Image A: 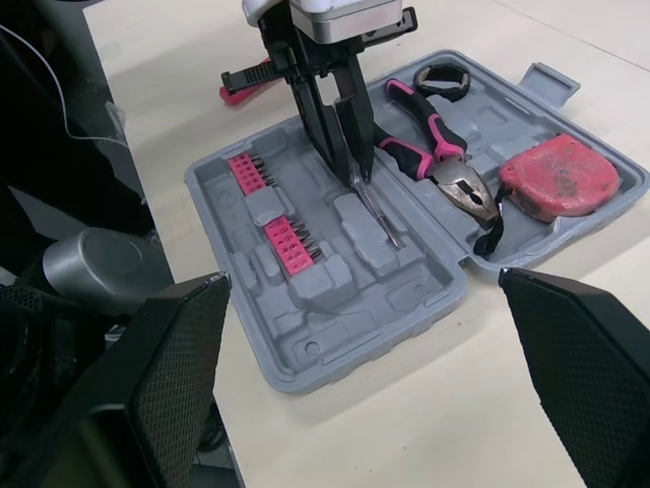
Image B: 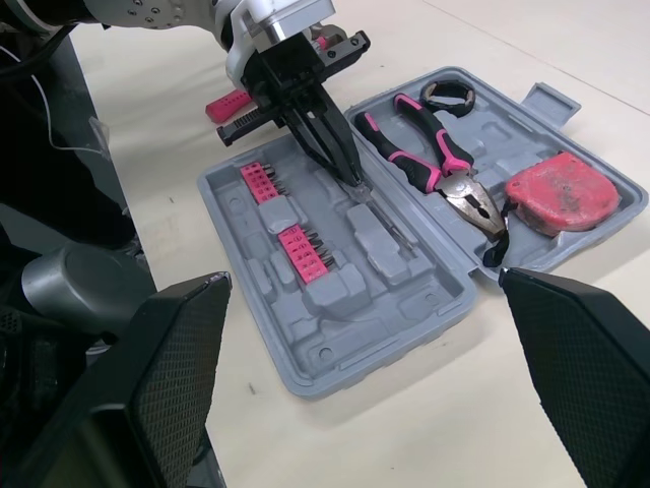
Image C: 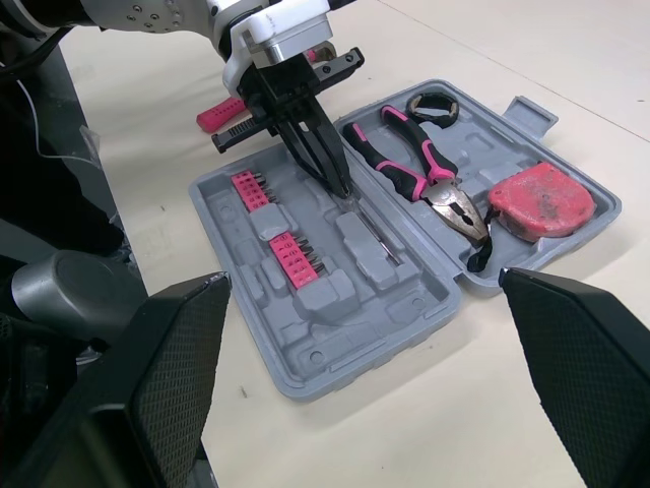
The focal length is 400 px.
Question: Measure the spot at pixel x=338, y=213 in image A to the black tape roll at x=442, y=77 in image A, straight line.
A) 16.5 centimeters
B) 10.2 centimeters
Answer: A

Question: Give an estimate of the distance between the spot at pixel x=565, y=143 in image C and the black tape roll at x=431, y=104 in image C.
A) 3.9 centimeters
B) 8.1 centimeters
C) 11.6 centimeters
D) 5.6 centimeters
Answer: C

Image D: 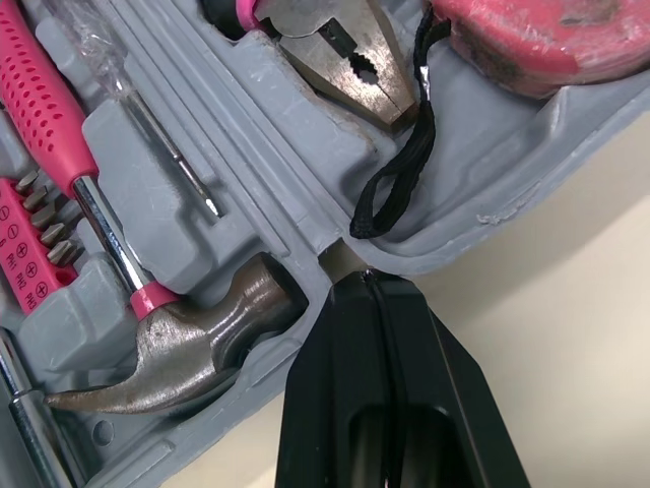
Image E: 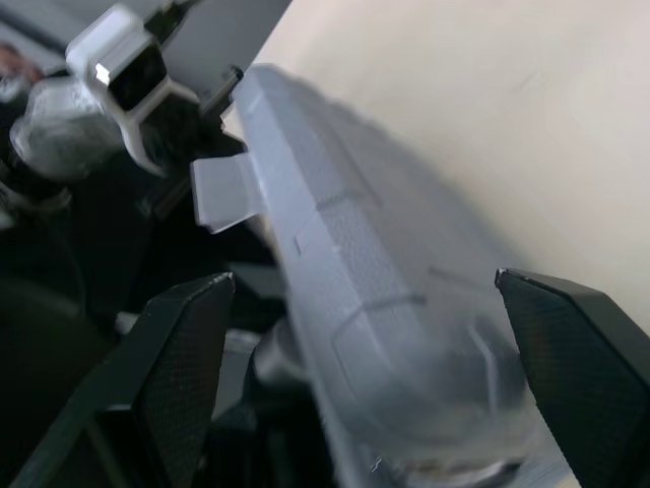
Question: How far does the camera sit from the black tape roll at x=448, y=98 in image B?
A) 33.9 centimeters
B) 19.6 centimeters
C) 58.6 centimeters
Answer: A

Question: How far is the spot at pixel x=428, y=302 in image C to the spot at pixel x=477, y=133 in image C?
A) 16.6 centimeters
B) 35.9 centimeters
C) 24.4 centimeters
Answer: A

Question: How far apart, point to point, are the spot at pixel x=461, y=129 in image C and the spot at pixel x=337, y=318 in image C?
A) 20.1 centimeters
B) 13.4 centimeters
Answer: A

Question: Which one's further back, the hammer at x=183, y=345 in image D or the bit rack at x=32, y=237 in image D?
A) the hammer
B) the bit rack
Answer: B

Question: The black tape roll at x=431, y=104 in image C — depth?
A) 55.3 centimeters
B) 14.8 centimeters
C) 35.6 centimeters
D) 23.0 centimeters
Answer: C

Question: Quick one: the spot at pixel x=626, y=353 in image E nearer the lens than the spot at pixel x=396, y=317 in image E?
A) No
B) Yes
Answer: B

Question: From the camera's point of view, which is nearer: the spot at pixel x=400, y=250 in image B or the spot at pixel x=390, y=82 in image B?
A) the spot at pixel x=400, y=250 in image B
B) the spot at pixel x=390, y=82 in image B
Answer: A

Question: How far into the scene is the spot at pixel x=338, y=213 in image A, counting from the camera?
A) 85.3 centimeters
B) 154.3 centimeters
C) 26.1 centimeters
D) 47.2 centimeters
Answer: C

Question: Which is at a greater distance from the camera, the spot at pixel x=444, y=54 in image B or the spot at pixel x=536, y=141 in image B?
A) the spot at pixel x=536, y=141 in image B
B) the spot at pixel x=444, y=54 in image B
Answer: B

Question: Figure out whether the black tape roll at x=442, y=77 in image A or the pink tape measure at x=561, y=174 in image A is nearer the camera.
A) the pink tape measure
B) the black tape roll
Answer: A

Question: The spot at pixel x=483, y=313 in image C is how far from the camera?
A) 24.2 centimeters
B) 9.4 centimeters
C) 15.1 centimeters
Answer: A

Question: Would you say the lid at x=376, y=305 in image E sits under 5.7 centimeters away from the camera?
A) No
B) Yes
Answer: A

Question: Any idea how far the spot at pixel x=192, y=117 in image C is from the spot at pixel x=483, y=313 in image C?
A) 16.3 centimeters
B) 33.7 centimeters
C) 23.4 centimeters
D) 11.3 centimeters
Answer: B

